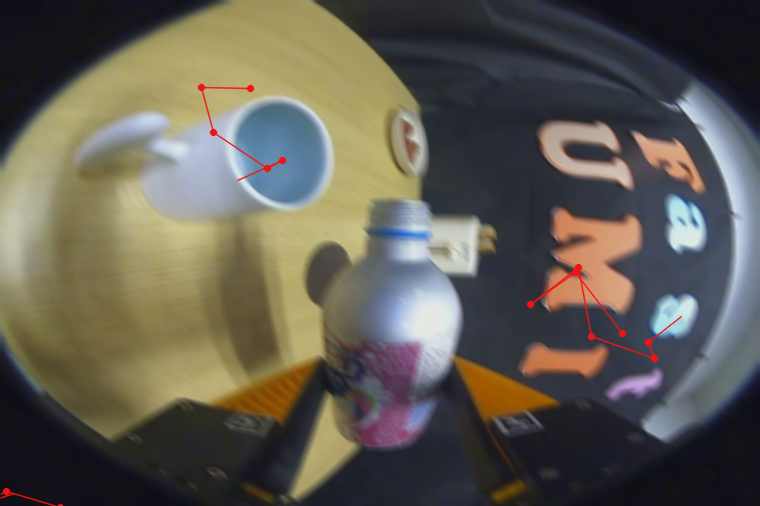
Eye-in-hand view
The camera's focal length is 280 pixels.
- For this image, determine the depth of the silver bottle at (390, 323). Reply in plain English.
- The silver bottle at (390, 323) sits 10.5 cm from the camera.
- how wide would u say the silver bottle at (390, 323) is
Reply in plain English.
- Measured across, the silver bottle at (390, 323) comes to 6.2 cm.
